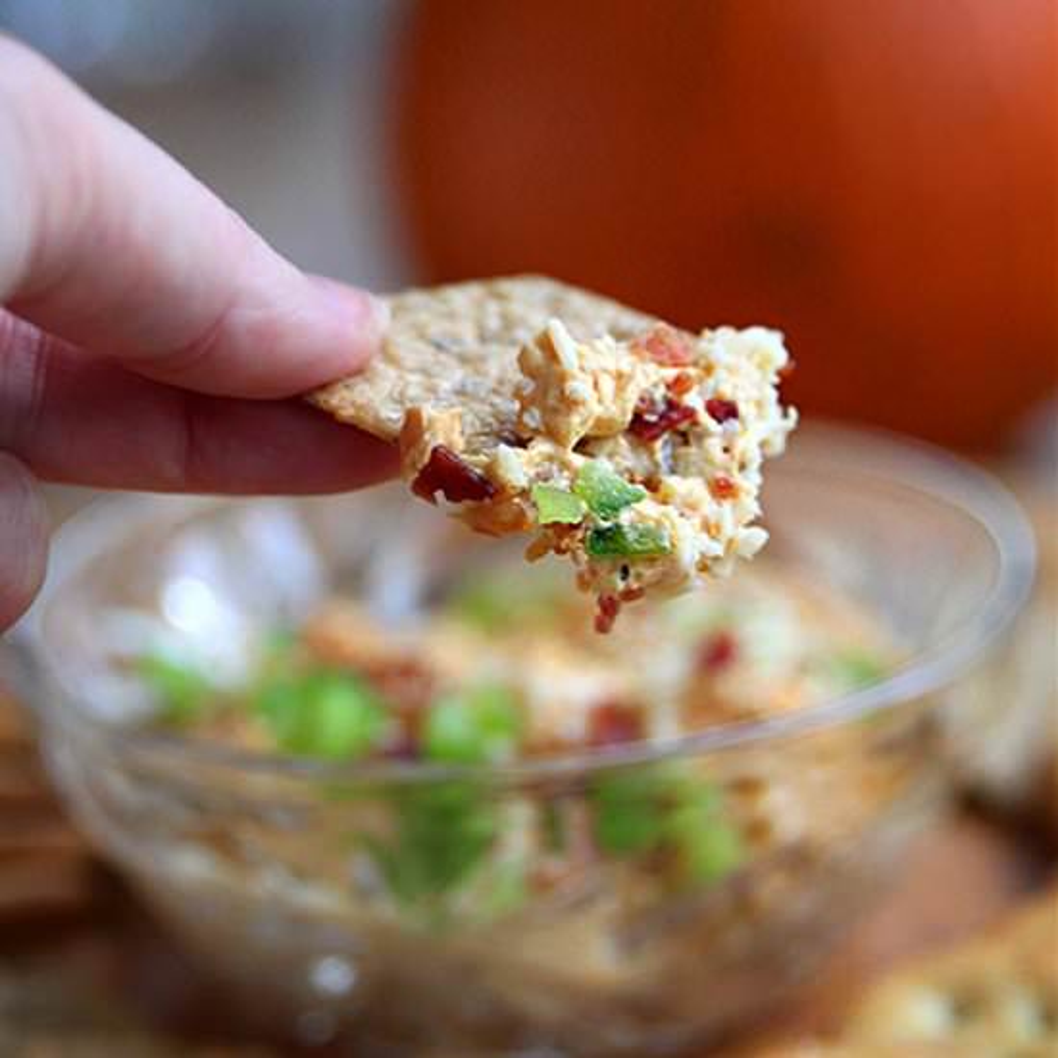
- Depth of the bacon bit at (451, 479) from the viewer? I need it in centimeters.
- 29.3 centimetres
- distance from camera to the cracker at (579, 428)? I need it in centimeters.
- 29.5 centimetres
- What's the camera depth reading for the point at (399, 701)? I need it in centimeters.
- 44.0 centimetres
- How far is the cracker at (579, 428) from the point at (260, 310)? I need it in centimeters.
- 3.3 centimetres
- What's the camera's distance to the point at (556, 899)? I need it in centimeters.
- 40.3 centimetres
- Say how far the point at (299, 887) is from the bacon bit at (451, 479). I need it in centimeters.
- 12.9 centimetres
